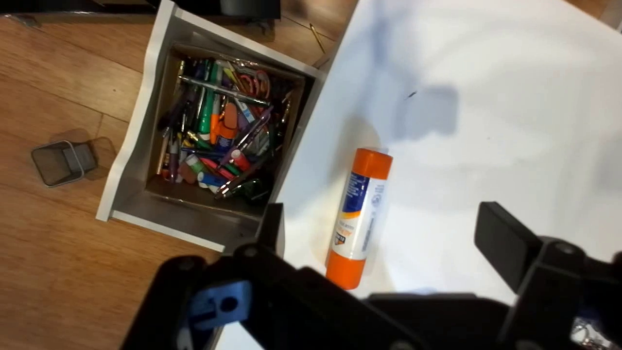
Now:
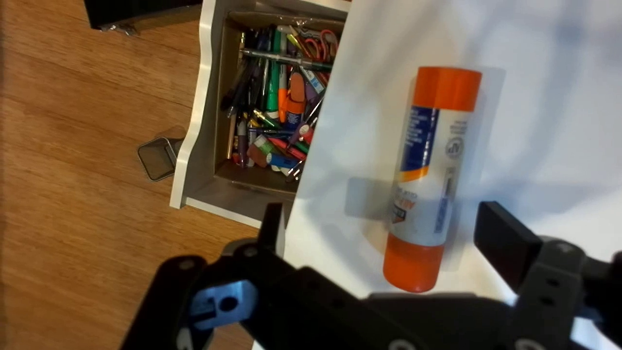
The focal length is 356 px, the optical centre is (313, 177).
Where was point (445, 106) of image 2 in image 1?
[372, 176]
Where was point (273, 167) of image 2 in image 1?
[201, 184]
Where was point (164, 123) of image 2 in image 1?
[63, 124]
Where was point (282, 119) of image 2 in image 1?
[212, 141]
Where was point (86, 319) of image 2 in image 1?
out of view
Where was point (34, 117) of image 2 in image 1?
out of view
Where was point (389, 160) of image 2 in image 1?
[332, 202]
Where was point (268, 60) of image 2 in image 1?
[204, 88]
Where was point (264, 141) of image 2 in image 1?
[196, 161]
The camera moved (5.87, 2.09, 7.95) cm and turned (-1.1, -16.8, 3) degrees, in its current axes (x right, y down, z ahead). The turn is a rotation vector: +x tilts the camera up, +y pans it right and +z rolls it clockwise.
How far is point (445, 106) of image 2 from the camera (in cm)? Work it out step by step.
In image 1: (372, 176)
Lens distortion: small
With the camera's turn undone = (372, 176) rotated by (1.1, 16.8, -3) degrees = (488, 162)
Disparity in y = 162 - 106 = 56 px
Pixels from centre = 162 - 177 = -15 px
Depth = (focal length · move down - pixels from centre · move ahead) / disparity = (356 · 2.09 - (-15) · 7.95) / 56 = (744.04 - (-119.25)) / 56 = 863.29 / 56 = 15.4 cm
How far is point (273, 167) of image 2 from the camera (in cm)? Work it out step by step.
In image 1: (201, 184)
Lens distortion: small
With the camera's turn undone = (201, 184) rotated by (1.1, 16.8, -3) degrees = (309, 180)
Disparity in x = 309 - 273 = 36 px
Pixels from centre = 309 - 313 = -4 px
Depth = (focal length · move right - pixels from centre · move ahead) / disparity = (356 · 5.87 - (-4) · 7.95) / 36 = (2089.72 - (-31.8)) / 36 = 2121.52 / 36 = 58.9 cm
